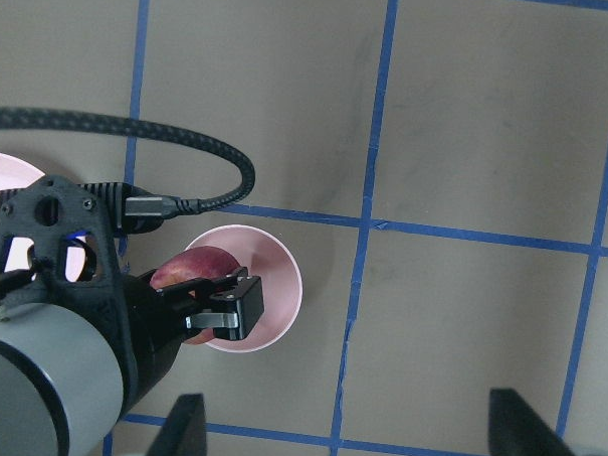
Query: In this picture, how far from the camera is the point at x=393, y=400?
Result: 48.4 centimeters
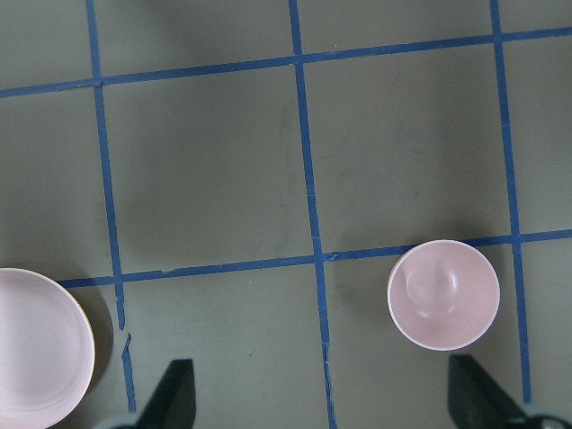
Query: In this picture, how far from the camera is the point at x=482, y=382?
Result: 12.4 centimeters
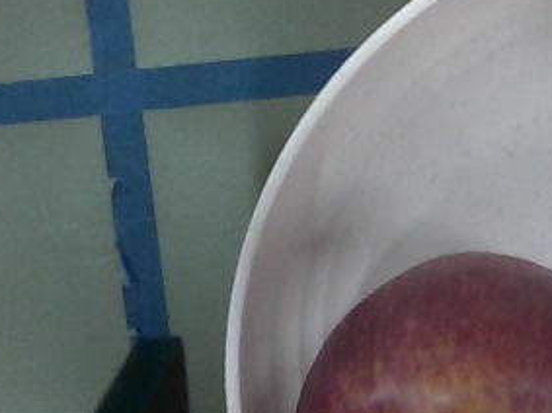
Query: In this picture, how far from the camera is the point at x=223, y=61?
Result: 21.1 centimeters
